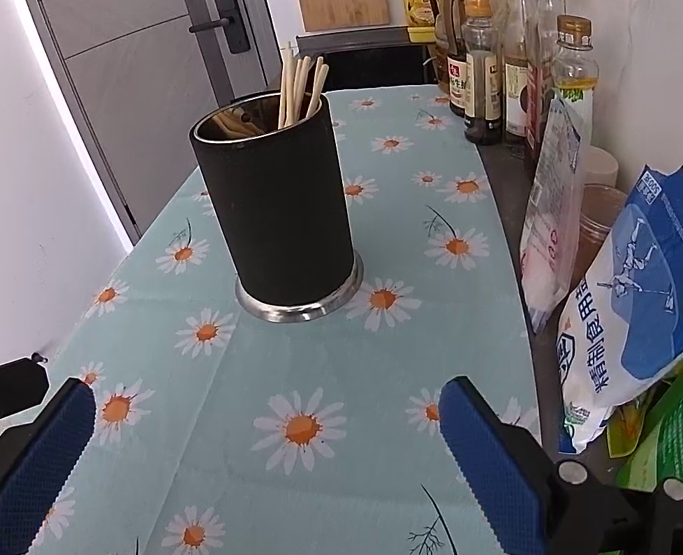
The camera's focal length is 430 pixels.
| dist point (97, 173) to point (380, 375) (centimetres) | 180 |
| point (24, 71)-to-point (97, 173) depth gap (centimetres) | 45 |
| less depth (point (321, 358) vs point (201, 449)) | point (201, 449) |
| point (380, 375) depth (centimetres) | 31 |
